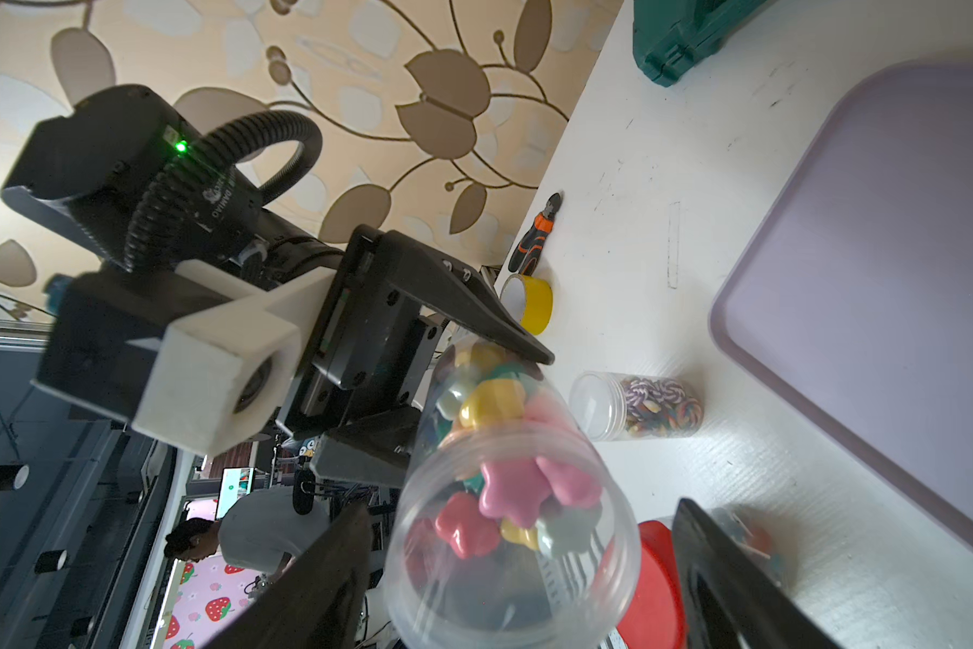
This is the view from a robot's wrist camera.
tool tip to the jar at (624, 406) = 211mm
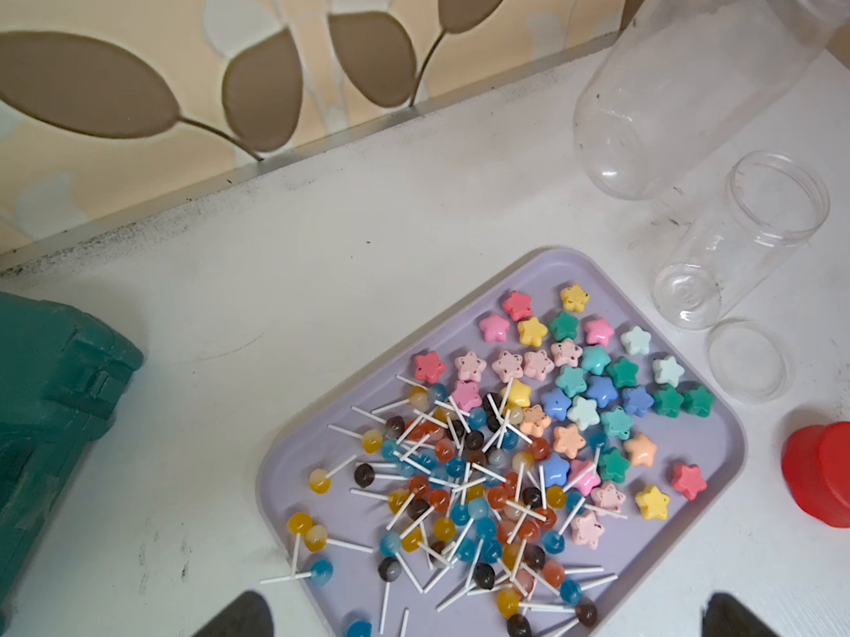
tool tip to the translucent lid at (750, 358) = 349mm
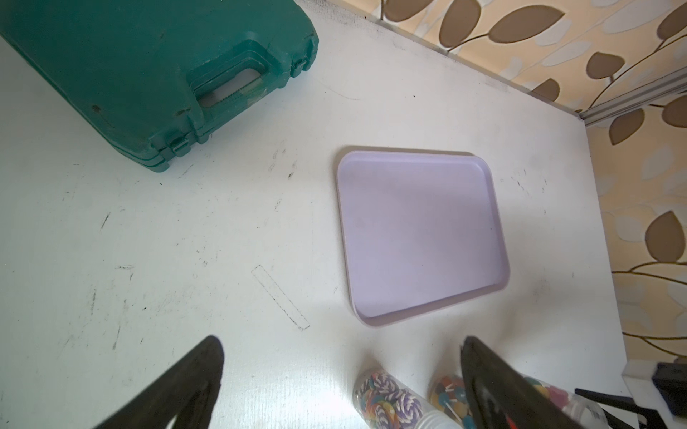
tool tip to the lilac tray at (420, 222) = 300mm
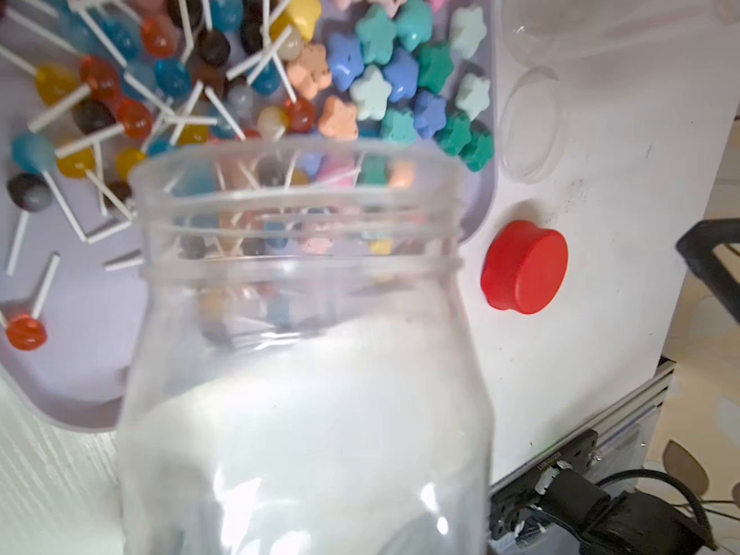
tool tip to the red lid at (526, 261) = 268mm
